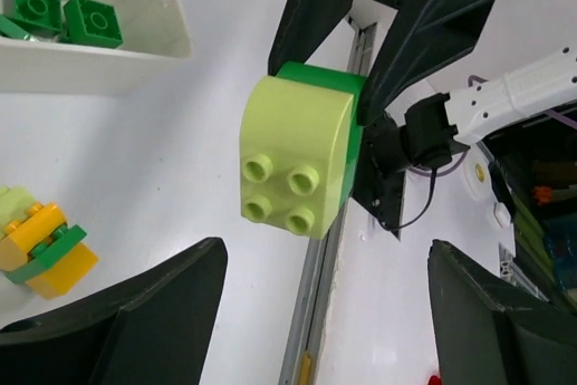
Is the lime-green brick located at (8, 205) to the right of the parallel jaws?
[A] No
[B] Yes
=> [A] No
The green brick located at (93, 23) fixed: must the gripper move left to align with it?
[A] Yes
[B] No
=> [A] Yes
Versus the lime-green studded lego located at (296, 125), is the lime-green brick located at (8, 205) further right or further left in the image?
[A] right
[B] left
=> [B] left
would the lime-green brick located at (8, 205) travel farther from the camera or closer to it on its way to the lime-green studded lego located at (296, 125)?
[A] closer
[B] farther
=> [A] closer
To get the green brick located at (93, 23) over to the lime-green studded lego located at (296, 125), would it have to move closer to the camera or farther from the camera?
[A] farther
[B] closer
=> [B] closer
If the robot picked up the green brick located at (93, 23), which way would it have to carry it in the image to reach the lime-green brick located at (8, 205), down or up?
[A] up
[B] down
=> [B] down
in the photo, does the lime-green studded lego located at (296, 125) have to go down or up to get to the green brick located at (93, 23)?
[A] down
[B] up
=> [B] up
